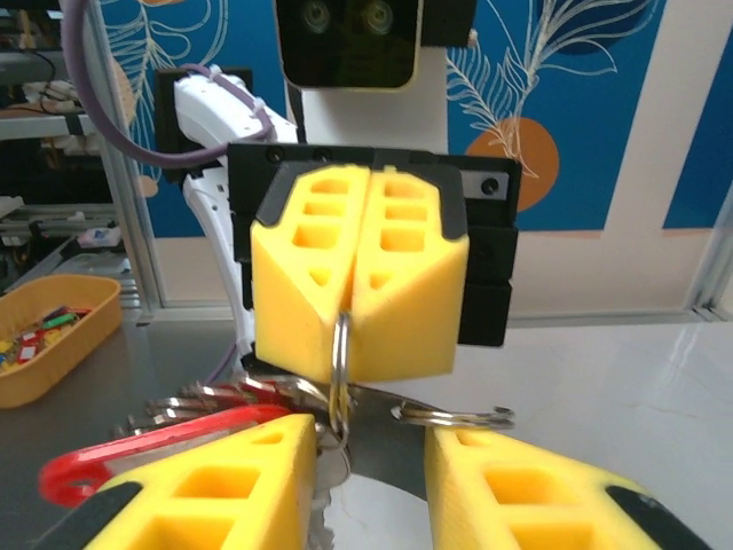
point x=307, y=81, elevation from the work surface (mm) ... 419
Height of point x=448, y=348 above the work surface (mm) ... 371
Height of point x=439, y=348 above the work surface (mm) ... 373
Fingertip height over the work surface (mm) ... 360
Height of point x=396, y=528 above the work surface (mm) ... 0
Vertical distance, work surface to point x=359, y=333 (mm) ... 387
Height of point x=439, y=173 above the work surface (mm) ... 399
